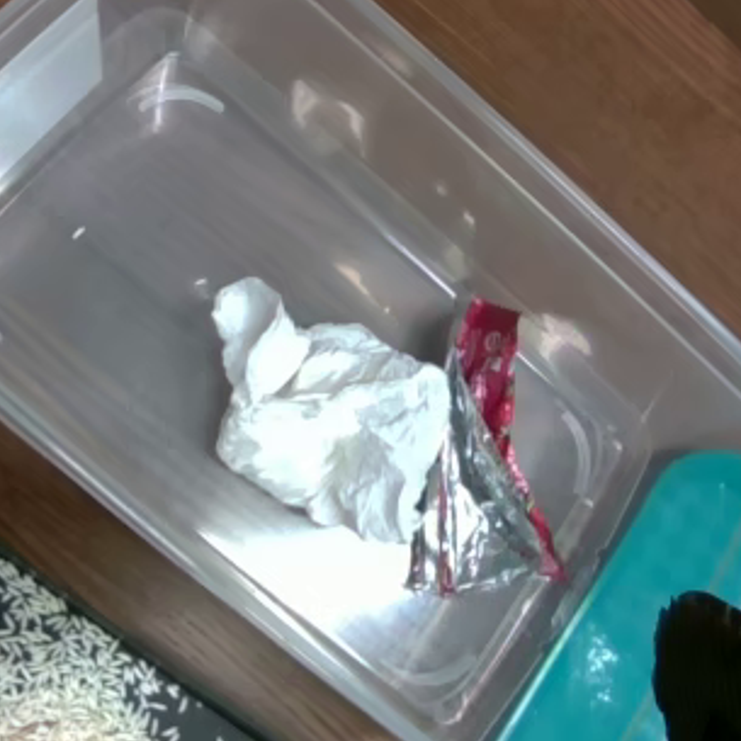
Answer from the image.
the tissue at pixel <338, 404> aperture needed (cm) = 8.9
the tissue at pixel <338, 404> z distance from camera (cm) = 31.5
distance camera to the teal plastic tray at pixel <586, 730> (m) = 0.358
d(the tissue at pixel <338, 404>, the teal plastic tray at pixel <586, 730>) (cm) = 19.7
